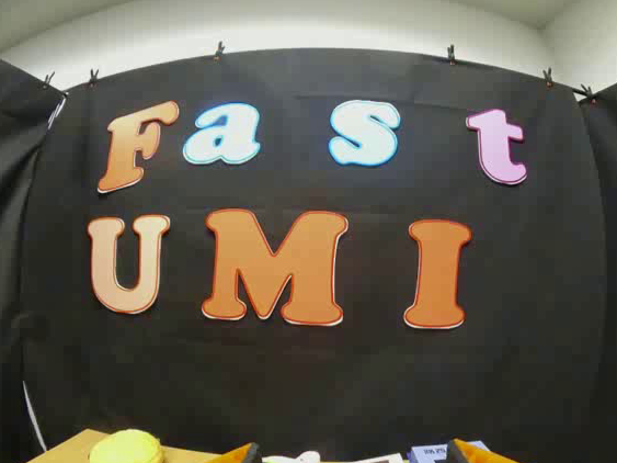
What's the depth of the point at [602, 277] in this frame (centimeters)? 78.8 centimetres from the camera.
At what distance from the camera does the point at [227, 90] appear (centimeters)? Depth: 105.8 centimetres.
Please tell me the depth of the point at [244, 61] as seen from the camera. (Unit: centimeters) It's 108.9 centimetres away.
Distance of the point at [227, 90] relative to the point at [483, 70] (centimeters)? Somewhere around 83.5 centimetres.
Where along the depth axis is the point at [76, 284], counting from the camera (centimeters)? Roughly 95.7 centimetres.
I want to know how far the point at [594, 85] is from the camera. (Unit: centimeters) Estimated at 98.6 centimetres.
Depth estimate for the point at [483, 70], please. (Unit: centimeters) The point at [483, 70] sits about 101.0 centimetres away.
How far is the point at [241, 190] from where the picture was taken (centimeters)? 95.5 centimetres.
